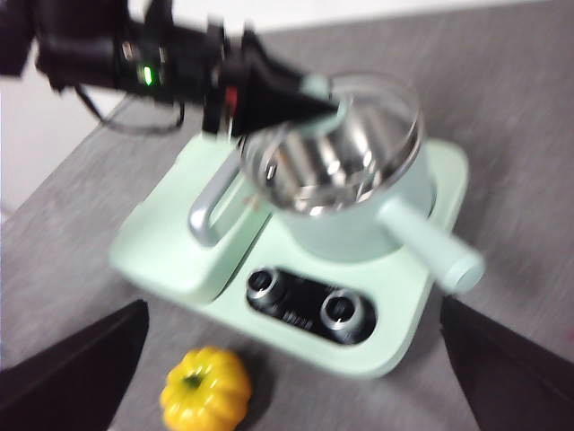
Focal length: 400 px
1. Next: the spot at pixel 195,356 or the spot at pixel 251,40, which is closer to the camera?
the spot at pixel 251,40
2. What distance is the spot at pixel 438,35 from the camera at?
62.9 centimeters
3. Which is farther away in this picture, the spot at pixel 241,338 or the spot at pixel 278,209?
the spot at pixel 241,338
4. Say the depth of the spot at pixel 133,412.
43.4 centimeters
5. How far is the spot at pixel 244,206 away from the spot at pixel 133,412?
25.1 centimeters
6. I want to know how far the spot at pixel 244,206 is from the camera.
42.9 centimeters
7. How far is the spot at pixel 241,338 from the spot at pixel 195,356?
6.2 centimeters
